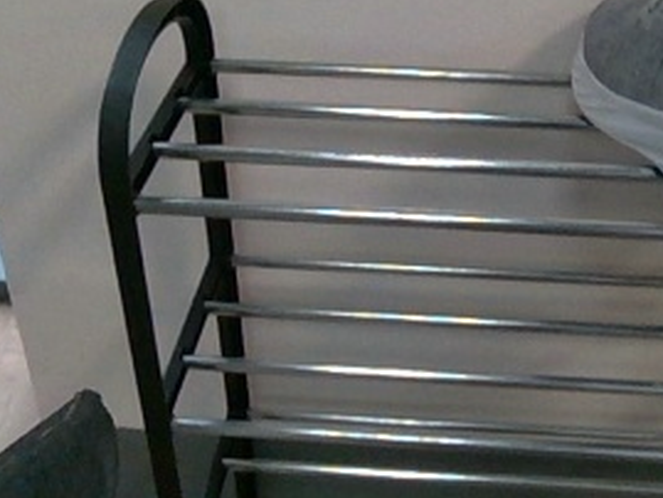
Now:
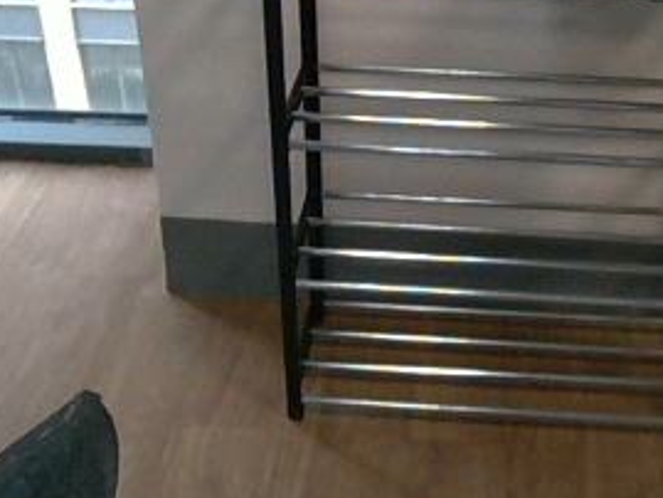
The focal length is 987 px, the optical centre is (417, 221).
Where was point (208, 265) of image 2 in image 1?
hidden
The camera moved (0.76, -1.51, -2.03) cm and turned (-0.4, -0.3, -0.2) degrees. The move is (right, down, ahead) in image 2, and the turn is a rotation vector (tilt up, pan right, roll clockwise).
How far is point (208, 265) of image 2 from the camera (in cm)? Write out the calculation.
Match in image 1: hidden, so can't triangulate
Estimated depth ≈ 118.5 cm
